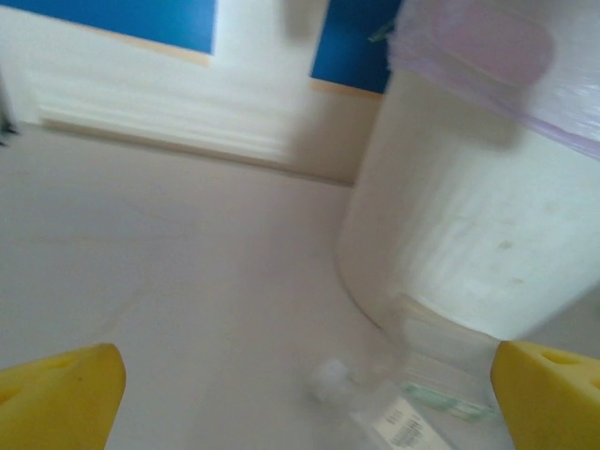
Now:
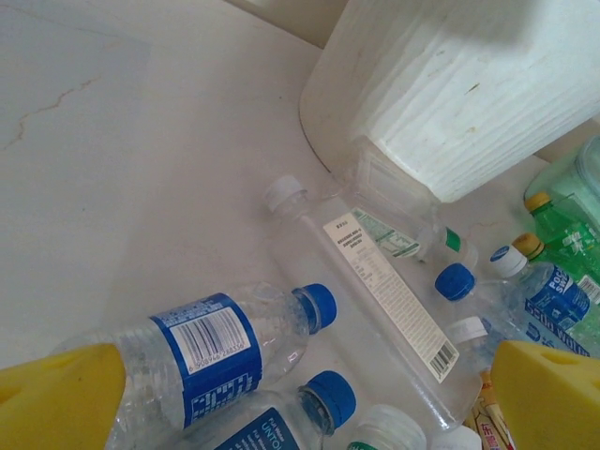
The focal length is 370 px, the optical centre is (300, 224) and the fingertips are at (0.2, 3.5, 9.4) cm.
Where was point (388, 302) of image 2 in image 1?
out of view
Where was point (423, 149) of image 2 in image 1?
[469, 302]
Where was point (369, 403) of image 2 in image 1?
out of view
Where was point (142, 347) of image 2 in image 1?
out of view
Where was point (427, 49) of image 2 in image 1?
[446, 215]
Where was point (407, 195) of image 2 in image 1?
[464, 345]
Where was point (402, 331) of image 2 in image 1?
out of view
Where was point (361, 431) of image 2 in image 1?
out of view
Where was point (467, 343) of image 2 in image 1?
out of view
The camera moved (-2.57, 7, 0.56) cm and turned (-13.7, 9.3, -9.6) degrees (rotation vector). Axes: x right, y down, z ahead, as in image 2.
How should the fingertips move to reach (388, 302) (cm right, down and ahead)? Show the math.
Same point in image 1: out of view, so can't triangulate
Depth by eye ≈ 24.5 cm
Right of the camera = (x - centre x) * depth / focal length = (388 - 300) * 24.5 / 370 = 5.8 cm
Down from the camera = (y - centre y) * depth / focal length = (302 - 224) * 24.5 / 370 = 5.2 cm
From the fingertips = (right, down, depth) - fingertips = (5.8, 5.2, 24.5) - (0.2, 3.5, 9.4) = (5.6, 1.7, 15.1) cm
Between the fingers? no
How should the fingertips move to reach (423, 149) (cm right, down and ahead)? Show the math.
Same point in image 1: (469, 302)
Lens distortion: small
With the camera's turn undone = (469, 302) rotated by (13.7, -9.3, 9.6) degrees = (391, 231)
Shift in y = 231 - 149 = 82 px
Pixels from centre = 231 - 224 = 7 px
Depth = (focal length * move down - pixels from centre * move ahead) / shift = (370 * 7 - 7 * 0.56) / 82 = (2590 - 3.92) / 82 = 2586.08 / 82 = 31.5 cm
Right of the camera = (x - centre x) * depth / focal length = (423 - 300) * 31.5 / 370 = 10.5 cm
Down from the camera = (y - centre y) * depth / focal length = (149 - 224) * 31.5 / 370 = -6.4 cm
From the fingertips = (right, down, depth) - fingertips = (10.5, -6.4, 31.5) - (0.2, 3.5, 9.4) = (10.3, -9.9, 22.1) cm
Between the fingers? no
